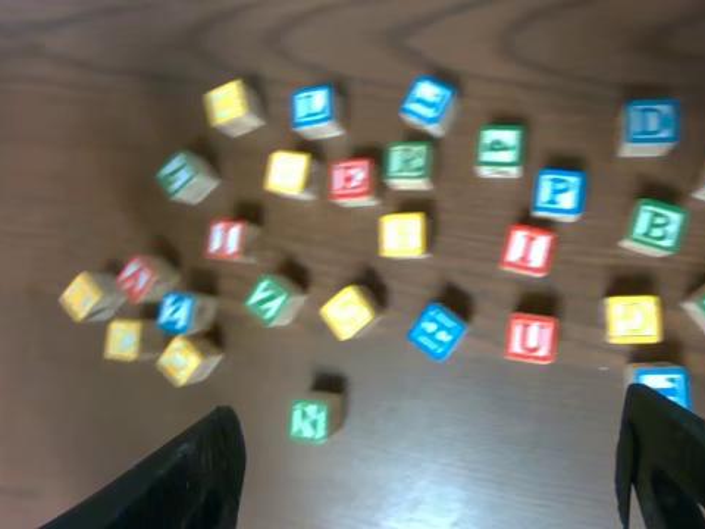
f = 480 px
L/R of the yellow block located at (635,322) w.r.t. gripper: Right
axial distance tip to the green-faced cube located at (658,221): 0.222 m
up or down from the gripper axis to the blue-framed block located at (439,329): Down
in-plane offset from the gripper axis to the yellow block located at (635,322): Right: 0.140 m; down: 0.092 m
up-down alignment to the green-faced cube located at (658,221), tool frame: Down: 0.033 m
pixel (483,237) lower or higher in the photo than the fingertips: Higher
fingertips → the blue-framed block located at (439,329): 0.241 m
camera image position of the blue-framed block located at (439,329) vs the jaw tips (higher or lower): Higher
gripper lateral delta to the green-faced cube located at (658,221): Right: 0.156 m
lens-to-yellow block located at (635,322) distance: 0.307 m
